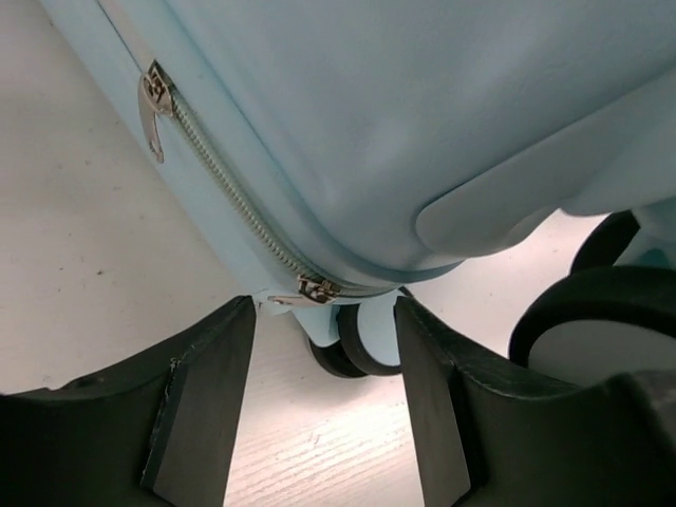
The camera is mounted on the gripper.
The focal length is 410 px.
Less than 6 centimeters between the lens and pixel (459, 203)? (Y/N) N
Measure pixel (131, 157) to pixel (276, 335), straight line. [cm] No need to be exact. 14
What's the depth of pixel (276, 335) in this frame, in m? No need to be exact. 0.25
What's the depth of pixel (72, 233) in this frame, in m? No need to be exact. 0.22
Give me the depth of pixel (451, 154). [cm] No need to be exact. 9
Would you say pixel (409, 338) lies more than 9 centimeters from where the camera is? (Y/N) Y
